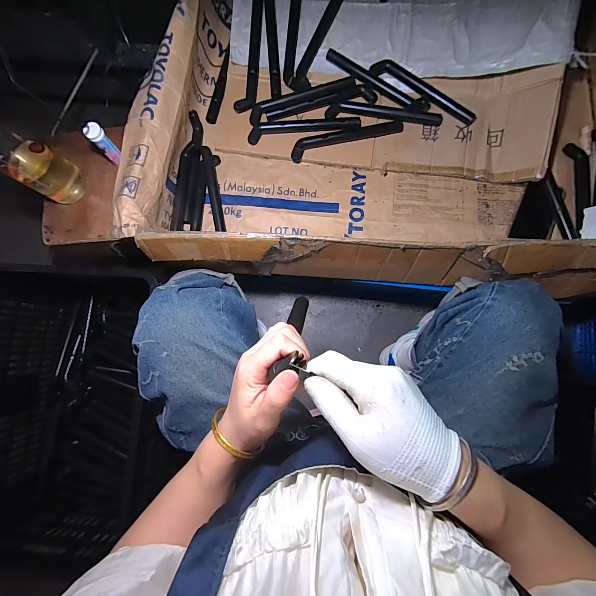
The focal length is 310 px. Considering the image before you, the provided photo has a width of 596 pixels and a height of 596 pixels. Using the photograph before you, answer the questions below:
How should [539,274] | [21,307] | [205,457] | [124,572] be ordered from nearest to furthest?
[124,572]
[205,457]
[539,274]
[21,307]

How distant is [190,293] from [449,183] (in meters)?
0.589

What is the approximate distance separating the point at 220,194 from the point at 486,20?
2.077ft

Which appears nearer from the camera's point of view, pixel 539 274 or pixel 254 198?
pixel 539 274

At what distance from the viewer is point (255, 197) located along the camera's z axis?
0.679 m

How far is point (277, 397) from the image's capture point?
0.803ft

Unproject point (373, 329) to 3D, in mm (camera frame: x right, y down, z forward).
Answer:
(211, 88, 862)

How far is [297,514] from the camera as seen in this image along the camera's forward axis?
220 mm

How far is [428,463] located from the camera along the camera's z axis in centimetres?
21.6

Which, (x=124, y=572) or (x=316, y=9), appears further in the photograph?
(x=316, y=9)

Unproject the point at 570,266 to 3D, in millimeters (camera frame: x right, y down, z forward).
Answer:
(468, -54, 528)

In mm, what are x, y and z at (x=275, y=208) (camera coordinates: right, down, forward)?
(-50, -196, 675)

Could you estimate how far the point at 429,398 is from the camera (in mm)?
465

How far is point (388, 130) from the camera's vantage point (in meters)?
0.670

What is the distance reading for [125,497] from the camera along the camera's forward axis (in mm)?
531

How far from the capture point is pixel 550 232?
62.8 cm

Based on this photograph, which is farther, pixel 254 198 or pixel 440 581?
pixel 254 198

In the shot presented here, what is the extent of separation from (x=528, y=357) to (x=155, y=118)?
2.330ft

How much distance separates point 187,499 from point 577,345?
977 mm

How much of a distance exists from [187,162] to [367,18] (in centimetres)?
49.3

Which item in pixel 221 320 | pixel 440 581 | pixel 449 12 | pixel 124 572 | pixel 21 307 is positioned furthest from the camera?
pixel 21 307

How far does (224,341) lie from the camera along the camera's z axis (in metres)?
0.437

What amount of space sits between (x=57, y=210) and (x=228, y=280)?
1.384ft
